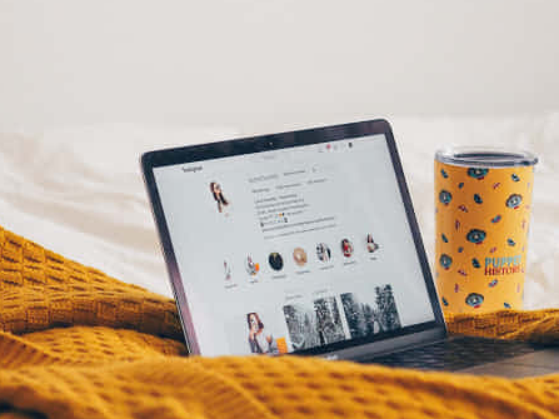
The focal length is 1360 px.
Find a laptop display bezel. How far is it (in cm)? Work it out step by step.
Pixel: (270, 146)
Endpoints: (143, 154), (438, 299)
Span in the image = sqrt((438 - 143)^2 + (299 - 154)^2) = 329 px
Physical span ≈ 30.1 cm
Distance = focal length * physical span / span in the image = 1360 * 30.1 / 329 = 124.4 cm
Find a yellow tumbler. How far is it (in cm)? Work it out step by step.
Pixel: (482, 228)
Endpoints: (477, 309), (485, 149)
Span in the image = sqrt((485 - 477)^2 + (309 - 149)^2) = 160 px
Physical span ≈ 15.6 cm
Distance = focal length * physical span / span in the image = 1360 * 15.6 / 160 = 132.6 cm
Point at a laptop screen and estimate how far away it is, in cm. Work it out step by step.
Pixel: (293, 247)
Endpoints: (168, 229), (420, 267)
Span in the image = sqrt((420 - 168)^2 + (267 - 229)^2) = 255 px
Physical span ≈ 23.1 cm
Distance = focal length * physical span / span in the image = 1360 * 23.1 / 255 = 123.2 cm
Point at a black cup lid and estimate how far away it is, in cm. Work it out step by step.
Pixel: (485, 158)
Endpoints: (435, 155), (538, 159)
Span in the image = sqrt((538 - 435)^2 + (159 - 155)^2) = 103 px
Physical span ≈ 10.2 cm
Distance = focal length * physical span / span in the image = 1360 * 10.2 / 103 = 134.7 cm
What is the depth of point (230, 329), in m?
1.18
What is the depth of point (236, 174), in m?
1.25
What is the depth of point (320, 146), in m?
1.29
